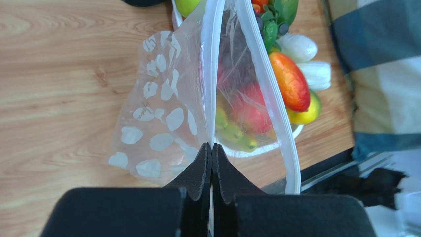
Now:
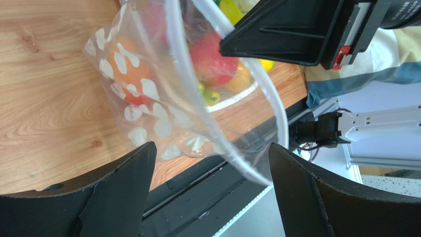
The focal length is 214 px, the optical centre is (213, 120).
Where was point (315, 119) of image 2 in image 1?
[362, 174]
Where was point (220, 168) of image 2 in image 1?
hidden
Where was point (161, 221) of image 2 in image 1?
out of view
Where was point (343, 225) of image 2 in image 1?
on the gripper
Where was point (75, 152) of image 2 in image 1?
[117, 177]
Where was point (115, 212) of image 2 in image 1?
on the gripper
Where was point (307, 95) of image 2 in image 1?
[353, 146]
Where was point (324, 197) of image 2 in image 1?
on the gripper
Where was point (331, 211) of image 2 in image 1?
on the gripper
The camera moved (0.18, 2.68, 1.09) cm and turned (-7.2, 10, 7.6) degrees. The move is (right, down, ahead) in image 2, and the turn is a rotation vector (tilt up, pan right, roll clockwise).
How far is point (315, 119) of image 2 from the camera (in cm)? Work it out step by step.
Match in image 1: (362, 174)
Lens distortion: small
Without the rotation = (362, 174) rotated by (7.2, -10, -7.6) degrees = (314, 127)
Disparity in y = 127 - 119 = 8 px, too small to triangulate
Estimated depth ≈ 72.0 cm
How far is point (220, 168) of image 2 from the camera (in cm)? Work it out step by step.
Match in image 1: hidden, so can't triangulate
Estimated depth ≈ 48.0 cm
